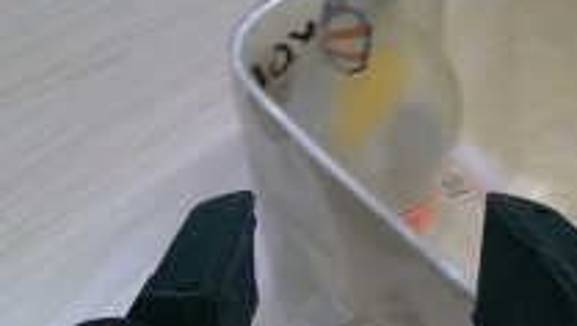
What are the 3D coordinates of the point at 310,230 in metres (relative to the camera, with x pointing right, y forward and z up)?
(0.007, 0.186, -0.021)

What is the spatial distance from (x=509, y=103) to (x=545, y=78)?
0.028 m

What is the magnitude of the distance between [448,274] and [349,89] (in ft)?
0.200

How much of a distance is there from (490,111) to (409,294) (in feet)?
0.616

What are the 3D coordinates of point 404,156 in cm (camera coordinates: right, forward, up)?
(3.7, 19.0, 0.2)

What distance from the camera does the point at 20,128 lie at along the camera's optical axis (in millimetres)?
363

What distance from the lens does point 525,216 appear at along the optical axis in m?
0.091

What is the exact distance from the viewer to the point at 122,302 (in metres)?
0.297

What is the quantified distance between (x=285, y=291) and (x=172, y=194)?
0.483 feet

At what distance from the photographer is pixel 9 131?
362 millimetres

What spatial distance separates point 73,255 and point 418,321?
0.209 meters

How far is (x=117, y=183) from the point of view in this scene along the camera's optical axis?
0.339 meters

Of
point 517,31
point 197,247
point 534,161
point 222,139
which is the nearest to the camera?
point 197,247

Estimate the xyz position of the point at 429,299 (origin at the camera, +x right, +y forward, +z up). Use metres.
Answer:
(0.038, 0.156, -0.037)

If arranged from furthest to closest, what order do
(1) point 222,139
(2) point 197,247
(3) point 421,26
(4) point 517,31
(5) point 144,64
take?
(5) point 144,64 > (1) point 222,139 > (4) point 517,31 > (3) point 421,26 > (2) point 197,247

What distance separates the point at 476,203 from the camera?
31.9 centimetres

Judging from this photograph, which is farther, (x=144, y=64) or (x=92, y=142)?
(x=144, y=64)

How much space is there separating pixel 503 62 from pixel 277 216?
6.36 inches

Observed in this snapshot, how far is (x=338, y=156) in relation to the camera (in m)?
0.187

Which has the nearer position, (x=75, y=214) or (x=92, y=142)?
(x=75, y=214)

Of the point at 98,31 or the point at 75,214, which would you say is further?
the point at 98,31

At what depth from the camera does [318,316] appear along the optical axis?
0.193 metres

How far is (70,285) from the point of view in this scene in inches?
11.93
